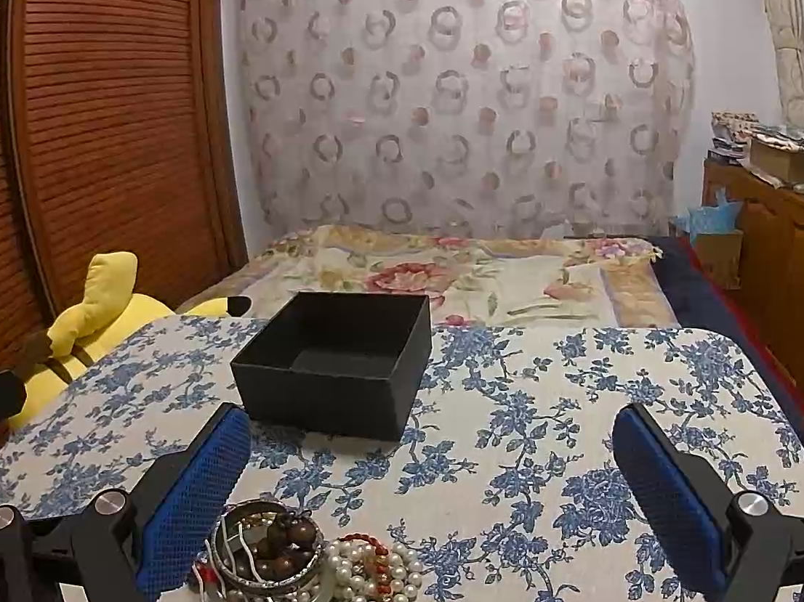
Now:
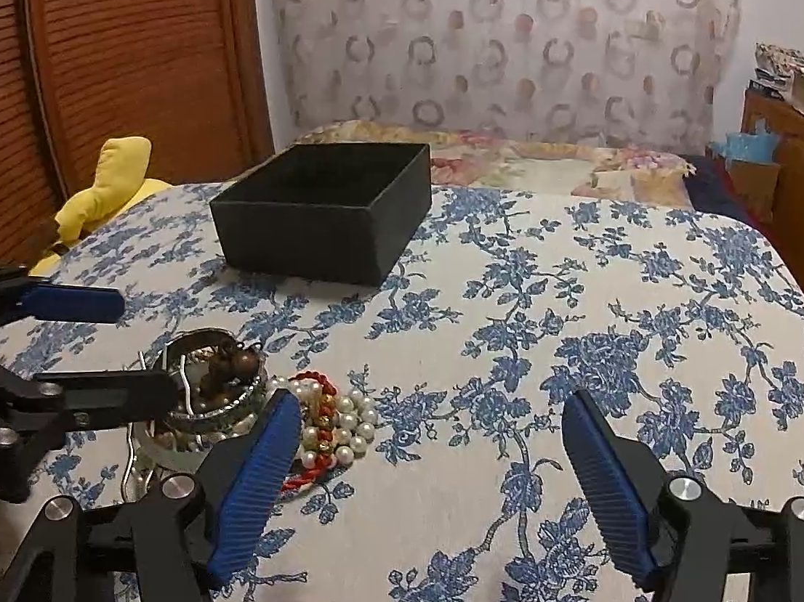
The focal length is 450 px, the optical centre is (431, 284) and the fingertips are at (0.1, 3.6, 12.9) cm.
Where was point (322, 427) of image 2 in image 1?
[381, 582]
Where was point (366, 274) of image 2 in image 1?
[386, 431]
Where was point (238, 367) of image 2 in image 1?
[296, 536]
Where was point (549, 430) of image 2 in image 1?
[565, 561]
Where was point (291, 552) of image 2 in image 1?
out of view
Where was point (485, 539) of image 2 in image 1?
out of view
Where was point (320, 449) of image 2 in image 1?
[382, 600]
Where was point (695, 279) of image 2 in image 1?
[675, 403]
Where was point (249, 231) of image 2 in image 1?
[271, 392]
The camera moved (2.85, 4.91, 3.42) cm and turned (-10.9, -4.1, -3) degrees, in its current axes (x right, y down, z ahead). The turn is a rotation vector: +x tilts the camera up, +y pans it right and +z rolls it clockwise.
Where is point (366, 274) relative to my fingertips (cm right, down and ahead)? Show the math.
In image 1: (386, 431)
Lens distortion: too large to triangulate
Depth ≈ 28.3 cm
Right of the camera = (x − centre x) × depth / focal length = (366 − 431) × 28.3 / 450 = -4.1 cm
Down from the camera = (y − centre y) × depth / focal length = (274 − 284) × 28.3 / 450 = -0.6 cm
From the fingertips = (right, down, depth) − fingertips = (-4.1, -0.6, 28.3) − (0.1, 3.6, 12.9) = (-4.2, -4.2, 15.4) cm
Between the fingers? no
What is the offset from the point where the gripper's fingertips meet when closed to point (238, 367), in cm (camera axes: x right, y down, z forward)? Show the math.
In image 1: (296, 536)
Lens distortion: too large to triangulate
Depth ≈ 18.8 cm
Right of the camera ≈ -8.7 cm
Down from the camera ≈ 3.7 cm
From the fingertips = (right, down, depth) − fingertips = (-8.7, 3.7, 18.8) − (0.1, 3.6, 12.9) = (-8.8, 0.1, 5.9) cm
Between the fingers? no
